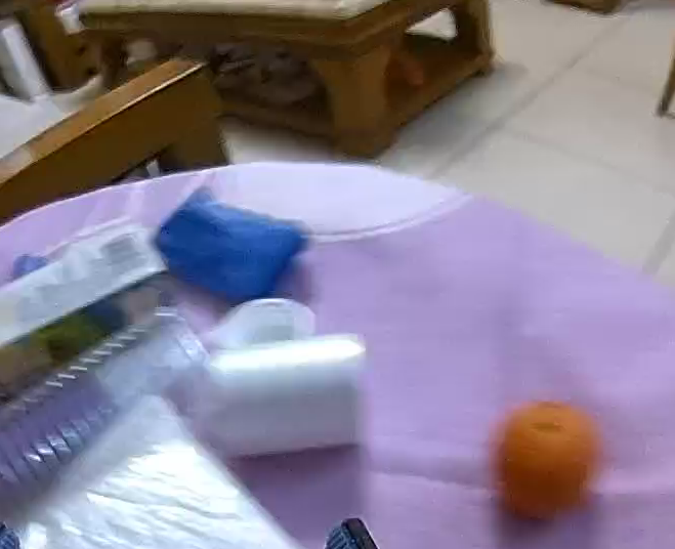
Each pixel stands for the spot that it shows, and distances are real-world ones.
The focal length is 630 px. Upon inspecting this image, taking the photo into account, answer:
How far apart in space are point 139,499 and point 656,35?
9.804 feet

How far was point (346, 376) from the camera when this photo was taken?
22.3 centimetres

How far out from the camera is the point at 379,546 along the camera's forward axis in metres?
0.209

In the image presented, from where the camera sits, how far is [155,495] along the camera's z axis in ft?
0.608

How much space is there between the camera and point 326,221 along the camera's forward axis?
34.6 centimetres

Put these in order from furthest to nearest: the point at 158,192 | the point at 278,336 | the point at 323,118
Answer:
the point at 323,118 > the point at 158,192 > the point at 278,336

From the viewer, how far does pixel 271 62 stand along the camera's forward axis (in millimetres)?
2140

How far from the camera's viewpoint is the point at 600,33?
8.131ft

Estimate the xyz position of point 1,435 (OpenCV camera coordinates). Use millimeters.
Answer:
(-114, 54, 190)

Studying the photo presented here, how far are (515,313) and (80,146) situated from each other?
870 mm

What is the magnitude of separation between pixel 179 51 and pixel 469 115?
1.189m

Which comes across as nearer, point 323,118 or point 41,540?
point 41,540

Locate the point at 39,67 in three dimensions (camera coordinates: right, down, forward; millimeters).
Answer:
(-1429, -1115, 2863)

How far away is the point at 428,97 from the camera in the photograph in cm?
197.1

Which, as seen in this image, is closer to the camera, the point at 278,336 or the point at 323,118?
the point at 278,336

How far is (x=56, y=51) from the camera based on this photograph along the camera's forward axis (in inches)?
107.65

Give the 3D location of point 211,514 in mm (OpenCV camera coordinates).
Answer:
(-38, 74, 184)

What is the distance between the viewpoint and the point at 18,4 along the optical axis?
2.682 m

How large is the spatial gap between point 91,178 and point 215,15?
1.065m

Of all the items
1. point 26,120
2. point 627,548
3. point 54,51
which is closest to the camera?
point 627,548

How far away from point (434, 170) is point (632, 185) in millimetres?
568

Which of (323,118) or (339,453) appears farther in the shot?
(323,118)

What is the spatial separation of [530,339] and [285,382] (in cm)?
11.1
